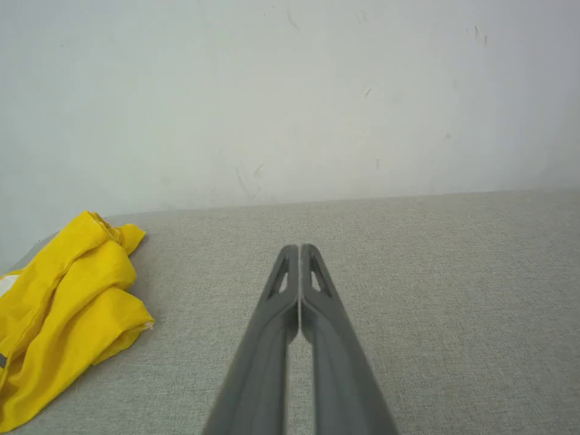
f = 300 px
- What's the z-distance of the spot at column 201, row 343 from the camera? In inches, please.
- 9.9 in
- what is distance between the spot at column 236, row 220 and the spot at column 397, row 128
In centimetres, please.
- 33.5 cm
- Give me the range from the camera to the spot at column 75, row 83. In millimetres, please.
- 511 mm
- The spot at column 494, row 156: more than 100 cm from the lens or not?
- no
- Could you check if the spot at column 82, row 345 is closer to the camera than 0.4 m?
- yes
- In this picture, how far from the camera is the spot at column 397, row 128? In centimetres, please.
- 53.3 cm
